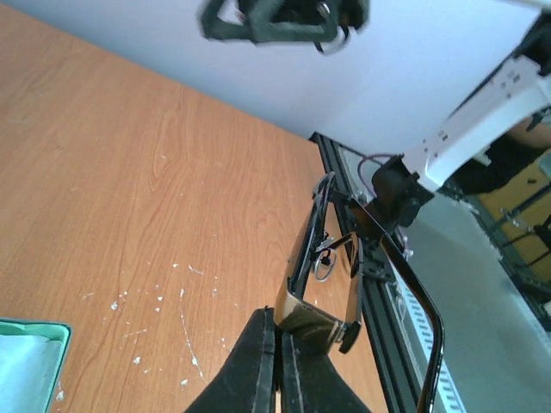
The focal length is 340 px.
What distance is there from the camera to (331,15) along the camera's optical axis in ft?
0.742

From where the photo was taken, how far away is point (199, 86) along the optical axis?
0.718 meters

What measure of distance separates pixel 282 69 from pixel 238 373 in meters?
0.724

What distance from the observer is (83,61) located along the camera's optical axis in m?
0.560

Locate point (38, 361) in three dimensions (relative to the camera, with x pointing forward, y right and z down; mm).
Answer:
(254, -179, 118)

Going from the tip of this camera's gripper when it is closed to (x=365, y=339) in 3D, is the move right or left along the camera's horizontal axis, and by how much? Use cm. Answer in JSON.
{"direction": "right", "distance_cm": 12.2}

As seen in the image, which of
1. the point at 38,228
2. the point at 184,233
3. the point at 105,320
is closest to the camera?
the point at 105,320

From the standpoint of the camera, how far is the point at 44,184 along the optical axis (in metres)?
0.368

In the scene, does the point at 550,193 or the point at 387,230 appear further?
the point at 550,193

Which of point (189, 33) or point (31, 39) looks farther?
point (189, 33)

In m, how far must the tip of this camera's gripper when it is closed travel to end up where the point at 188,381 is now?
0.256

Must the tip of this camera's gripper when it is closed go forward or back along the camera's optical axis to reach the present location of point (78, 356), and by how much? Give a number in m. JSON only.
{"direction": "forward", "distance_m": 0.181}

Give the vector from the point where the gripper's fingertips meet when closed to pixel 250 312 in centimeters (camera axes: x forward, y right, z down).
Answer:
(29.2, -2.7, 8.6)

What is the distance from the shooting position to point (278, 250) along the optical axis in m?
0.480

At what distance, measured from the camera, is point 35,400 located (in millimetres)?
236

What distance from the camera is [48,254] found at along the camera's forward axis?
319 millimetres

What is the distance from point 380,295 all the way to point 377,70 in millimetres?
482

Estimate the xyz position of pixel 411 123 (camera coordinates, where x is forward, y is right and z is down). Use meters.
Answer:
(0.824, 0.342, -0.207)

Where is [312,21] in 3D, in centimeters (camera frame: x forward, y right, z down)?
(22.7, 2.7, -12.6)

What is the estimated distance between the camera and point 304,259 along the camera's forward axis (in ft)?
0.321

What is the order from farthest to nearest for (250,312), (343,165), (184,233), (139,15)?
1. (343,165)
2. (139,15)
3. (184,233)
4. (250,312)

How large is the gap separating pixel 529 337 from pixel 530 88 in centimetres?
51.3

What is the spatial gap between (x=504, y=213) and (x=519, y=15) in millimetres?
2697

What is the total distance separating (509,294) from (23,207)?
0.897 meters

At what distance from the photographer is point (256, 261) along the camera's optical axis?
1.456 ft

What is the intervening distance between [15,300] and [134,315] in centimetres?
9.7

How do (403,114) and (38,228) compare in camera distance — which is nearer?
(38,228)
